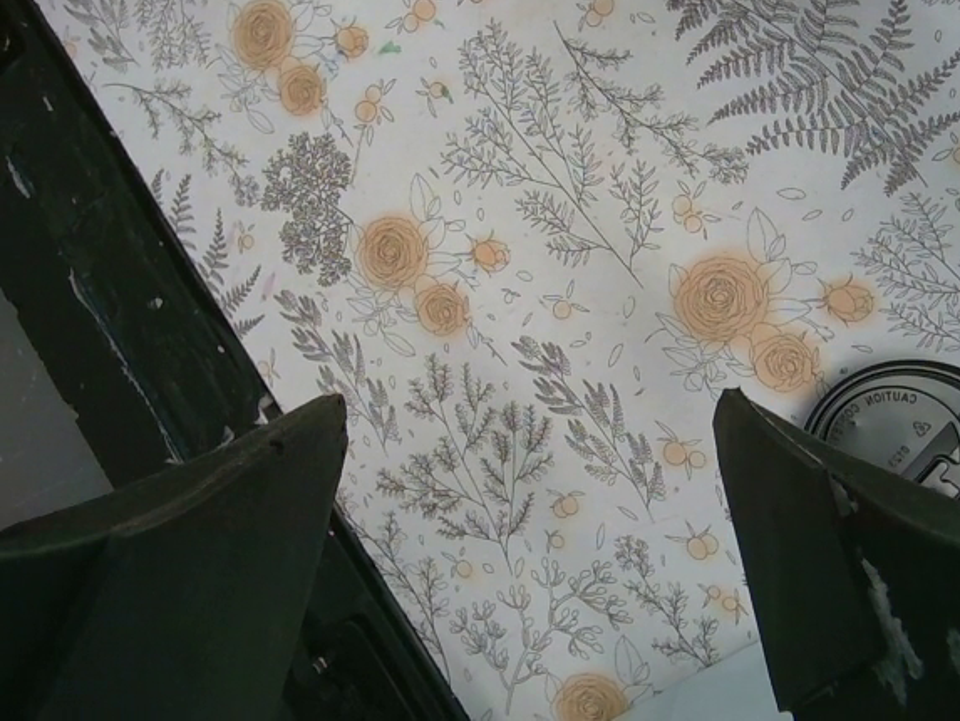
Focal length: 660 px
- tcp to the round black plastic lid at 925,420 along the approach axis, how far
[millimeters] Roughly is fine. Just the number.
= 72
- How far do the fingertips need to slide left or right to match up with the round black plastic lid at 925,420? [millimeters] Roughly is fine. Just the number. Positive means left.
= -172
